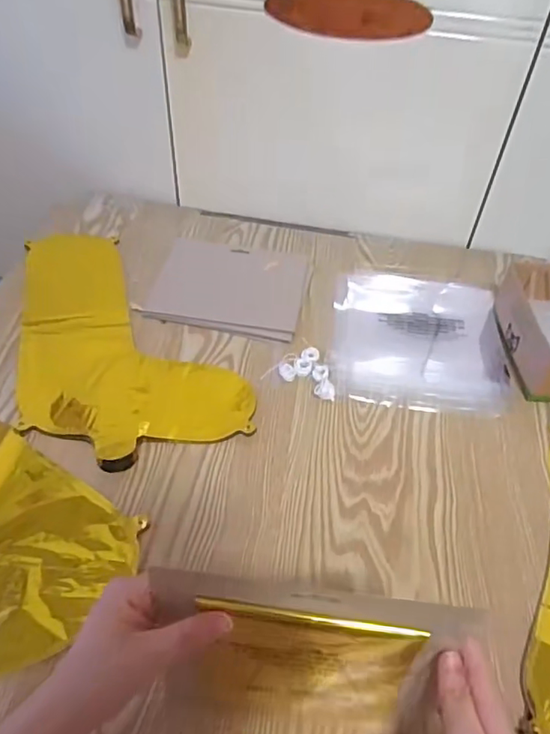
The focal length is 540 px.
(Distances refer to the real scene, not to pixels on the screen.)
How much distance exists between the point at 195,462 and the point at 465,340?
0.385 metres

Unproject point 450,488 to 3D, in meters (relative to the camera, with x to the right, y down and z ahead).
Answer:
(0.182, 0.129, 0.537)

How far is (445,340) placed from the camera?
0.697 meters

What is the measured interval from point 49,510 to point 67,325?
27.5cm

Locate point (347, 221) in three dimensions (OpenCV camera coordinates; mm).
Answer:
(115, -219, 873)

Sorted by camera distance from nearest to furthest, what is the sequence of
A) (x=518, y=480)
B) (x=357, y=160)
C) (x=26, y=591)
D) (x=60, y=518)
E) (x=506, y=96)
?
(x=26, y=591) < (x=60, y=518) < (x=518, y=480) < (x=506, y=96) < (x=357, y=160)

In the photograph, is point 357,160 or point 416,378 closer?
point 416,378

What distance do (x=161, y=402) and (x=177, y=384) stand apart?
35 millimetres

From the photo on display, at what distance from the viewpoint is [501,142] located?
77.2 centimetres

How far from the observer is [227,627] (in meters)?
0.303

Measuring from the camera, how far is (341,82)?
756 mm

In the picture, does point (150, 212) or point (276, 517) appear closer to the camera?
point (276, 517)

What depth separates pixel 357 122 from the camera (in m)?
0.785

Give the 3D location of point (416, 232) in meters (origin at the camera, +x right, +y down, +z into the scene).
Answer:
(0.223, -0.203, 0.864)

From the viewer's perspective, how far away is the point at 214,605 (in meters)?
0.307

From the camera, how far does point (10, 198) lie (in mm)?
1092

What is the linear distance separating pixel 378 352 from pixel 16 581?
0.462 metres

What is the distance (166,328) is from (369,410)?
0.275 m

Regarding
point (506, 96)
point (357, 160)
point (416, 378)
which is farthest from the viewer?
point (357, 160)

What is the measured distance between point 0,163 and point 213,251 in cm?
53.0

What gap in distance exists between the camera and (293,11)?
2.334 feet

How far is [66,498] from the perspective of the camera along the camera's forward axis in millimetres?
503
